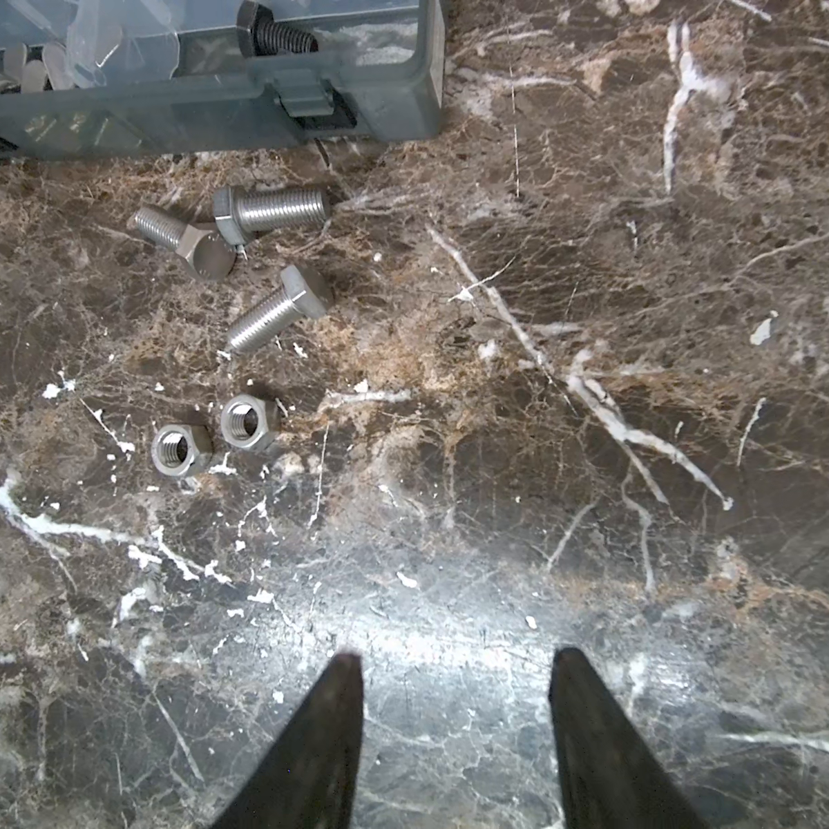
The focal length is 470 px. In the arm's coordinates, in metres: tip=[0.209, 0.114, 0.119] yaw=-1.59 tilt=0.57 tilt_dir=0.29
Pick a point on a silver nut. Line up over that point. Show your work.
Silver nut: at (179, 450)
Going straight down, the gripper lands at: (507, 556)
Error right in the picture ≈ -0.166 m
Error up in the picture ≈ 0.042 m
Picture right, in the arm's axes = (cos(yaw), sin(yaw)) = (cos(-1.59), sin(-1.59)) = (-0.019, -1.000)
Picture up, in the arm's axes = (-sin(yaw), cos(yaw)) = (1.000, -0.019)
Move = error right × picture right + error up × picture up = -0.166 × (-0.019, -1.000) + 0.042 × (1.000, -0.019) = (0.045, 0.165) m
New position = tip + move = (0.209, 0.114) + (0.045, 0.165) = (0.254, 0.279) m
Distance to move = √(0.045² + 0.165²) = 0.171 m
Already lined up (within 0.02 m)? 0.171 ≥ 0.02, so no
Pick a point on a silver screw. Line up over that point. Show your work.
Silver screw: at (304, 298)
Going straight down, the gripper lands at: (507, 556)
Error right in the picture ≈ -0.087 m
Error up in the picture ≈ 0.104 m
Picture right, in the arm's axes = (cos(yaw), sin(yaw)) = (cos(-1.59), sin(-1.59)) = (-0.019, -1.000)
Picture up, in the arm's axes = (-sin(yaw), cos(yaw)) = (1.000, -0.019)
Move = error right × picture right + error up × picture up = -0.087 × (-0.019, -1.000) + 0.104 × (1.000, -0.019) = (0.106, 0.085) m
New position = tip + move = (0.209, 0.114) + (0.106, 0.085) = (0.315, 0.199) m
Distance to move = √(0.106² + 0.085²) = 0.136 m
Already lined up (within 0.02 m)? 0.136 ≥ 0.02, so no
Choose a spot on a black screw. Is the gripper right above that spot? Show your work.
Black screw: at (262, 36)
Going straight down, the gripper lands at: (507, 556)
Error right in the picture ≈ -0.113 m
Error up in the picture ≈ 0.223 m
Picture right, in the arm's axes = (cos(yaw), sin(yaw)) = (cos(-1.59), sin(-1.59)) = (-0.019, -1.000)
Picture up, in the arm's axes = (-sin(yaw), cos(yaw)) = (1.000, -0.019)
Move = error right × picture right + error up × picture up = -0.113 × (-0.019, -1.000) + 0.223 × (1.000, -0.019) = (0.225, 0.109) m
New position = tip + move = (0.209, 0.114) + (0.225, 0.109) = (0.434, 0.223) m
Distance to move = √(0.225² + 0.109²) = 0.250 m
Lined up (within 0.02 m)? 0.250 ≥ 0.02, so no
